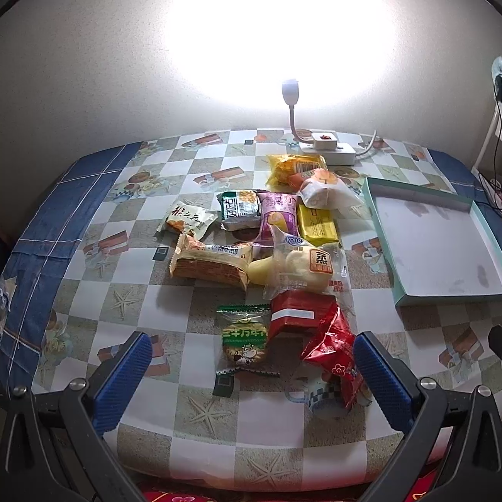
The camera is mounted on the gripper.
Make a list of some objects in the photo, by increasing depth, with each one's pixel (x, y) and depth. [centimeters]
1. red snack packet: [330, 348]; 19.1 cm
2. red box: [296, 311]; 22.8 cm
3. green snack packet: [244, 329]; 23.7 cm
4. clear plastic bread package: [296, 264]; 24.6 cm
5. purple snack packet: [278, 209]; 30.6 cm
6. clear plastic bread package: [323, 189]; 30.9 cm
7. yellow snack packet: [317, 226]; 31.1 cm
8. green snack packet: [239, 209]; 32.8 cm
9. yellow snack packet: [282, 166]; 36.4 cm
10. white power strip: [344, 154]; 40.7 cm

